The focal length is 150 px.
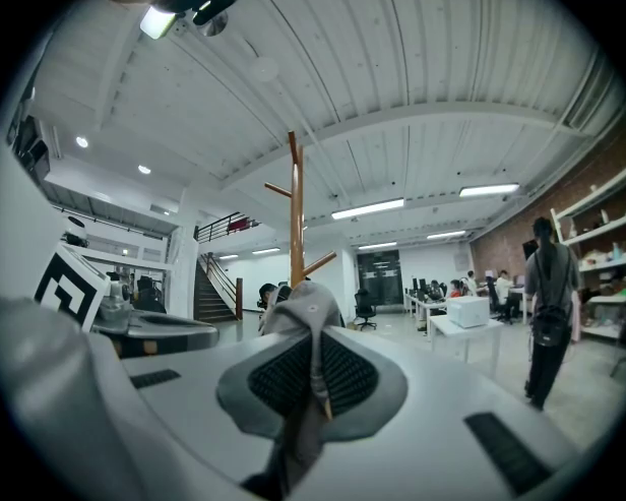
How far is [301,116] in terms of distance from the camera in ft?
3.432

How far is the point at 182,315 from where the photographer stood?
133.4 centimetres

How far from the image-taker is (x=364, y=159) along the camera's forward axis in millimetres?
1775

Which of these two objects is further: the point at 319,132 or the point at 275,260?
the point at 275,260

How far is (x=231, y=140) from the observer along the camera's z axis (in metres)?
1.422

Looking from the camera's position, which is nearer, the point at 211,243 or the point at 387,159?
the point at 387,159

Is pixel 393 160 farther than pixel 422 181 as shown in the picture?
No

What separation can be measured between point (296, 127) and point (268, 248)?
12.012 ft

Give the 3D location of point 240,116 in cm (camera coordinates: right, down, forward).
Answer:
(-73.0, -131.9, 115.1)

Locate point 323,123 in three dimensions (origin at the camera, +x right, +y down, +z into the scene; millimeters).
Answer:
(100, -1312, 1314)

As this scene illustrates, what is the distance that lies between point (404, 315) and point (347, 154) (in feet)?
15.648

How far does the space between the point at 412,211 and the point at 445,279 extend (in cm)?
264.5

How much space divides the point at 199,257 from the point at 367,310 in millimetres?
5892

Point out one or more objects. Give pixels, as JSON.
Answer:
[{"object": "grey fabric", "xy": [302, 312]}]

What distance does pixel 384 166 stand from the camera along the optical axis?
187.3 cm

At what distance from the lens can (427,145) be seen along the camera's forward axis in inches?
55.54

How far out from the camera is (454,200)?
2.258 metres

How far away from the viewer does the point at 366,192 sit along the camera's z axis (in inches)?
98.90
